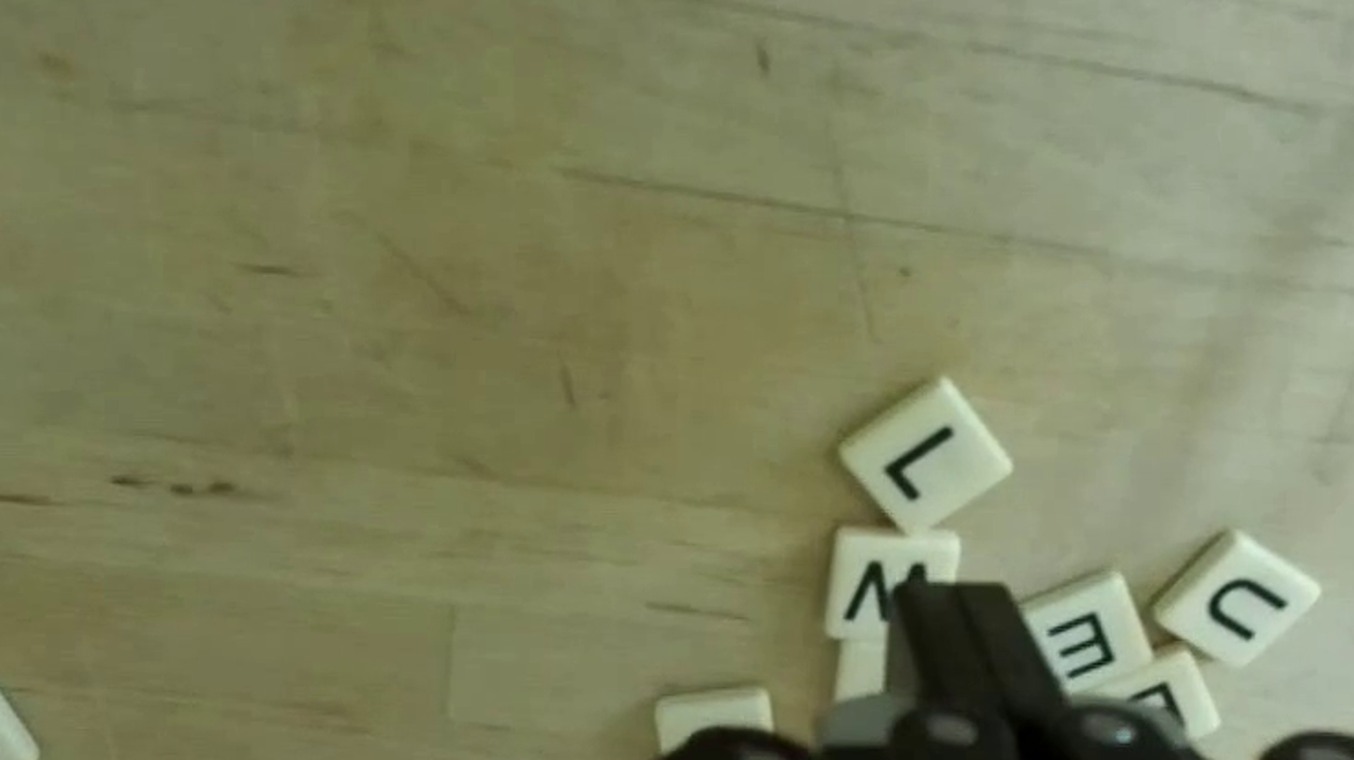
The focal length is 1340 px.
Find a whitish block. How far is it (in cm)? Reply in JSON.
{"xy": [922, 455], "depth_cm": 19.4}
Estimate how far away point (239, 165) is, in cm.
17.1
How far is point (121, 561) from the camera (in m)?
0.202
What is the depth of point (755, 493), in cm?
20.0
